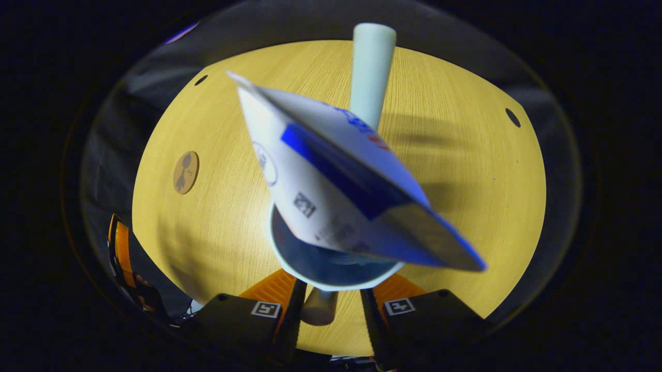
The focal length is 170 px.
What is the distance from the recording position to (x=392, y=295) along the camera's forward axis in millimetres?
78

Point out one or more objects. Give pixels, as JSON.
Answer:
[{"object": "pale green cup", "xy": [331, 269]}, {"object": "pale green toothbrush", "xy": [370, 72]}, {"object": "round brown coaster", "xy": [185, 171]}, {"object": "white-and-blue toothpaste tube", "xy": [335, 191]}]

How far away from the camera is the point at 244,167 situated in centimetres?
19.7

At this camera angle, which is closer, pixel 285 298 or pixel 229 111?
pixel 285 298

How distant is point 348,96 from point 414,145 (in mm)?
118

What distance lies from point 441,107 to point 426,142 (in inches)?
3.39

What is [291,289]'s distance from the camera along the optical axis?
9.0 centimetres

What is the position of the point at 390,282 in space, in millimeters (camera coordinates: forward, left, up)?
(95, -41, -74)

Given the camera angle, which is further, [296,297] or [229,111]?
[229,111]

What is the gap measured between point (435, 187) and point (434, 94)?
0.175 metres

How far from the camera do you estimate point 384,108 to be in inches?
7.38

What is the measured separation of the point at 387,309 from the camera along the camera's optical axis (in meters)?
0.061

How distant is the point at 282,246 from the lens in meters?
0.080

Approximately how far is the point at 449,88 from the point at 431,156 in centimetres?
18.4

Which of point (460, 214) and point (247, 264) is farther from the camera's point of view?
point (247, 264)

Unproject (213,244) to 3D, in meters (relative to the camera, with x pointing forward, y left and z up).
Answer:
(0.188, 0.175, -0.092)

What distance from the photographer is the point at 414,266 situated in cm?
15.6

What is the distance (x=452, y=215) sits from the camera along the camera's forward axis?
158mm
